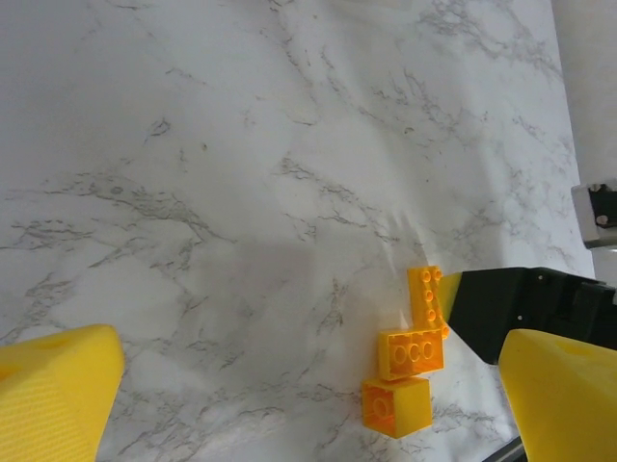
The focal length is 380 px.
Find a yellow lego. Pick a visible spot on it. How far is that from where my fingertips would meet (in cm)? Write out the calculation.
Where the fingertips would meet: pixel (311, 346), depth ≈ 9.5 cm
Yellow lego: pixel (397, 409), depth ≈ 24.9 cm
Forward = object depth − fingertip depth = 24.9 − 9.5 = 15.4 cm
Right of the fingertips ≈ 5.9 cm
Down from the fingertips ≈ 9.0 cm
Straight-line distance = √(forward² + right² + down²) = √(15.4² + 5.9² + 9.0²) = 18.8 cm
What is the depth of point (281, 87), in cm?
27.0
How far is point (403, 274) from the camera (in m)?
0.32
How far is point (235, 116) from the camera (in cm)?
24.4
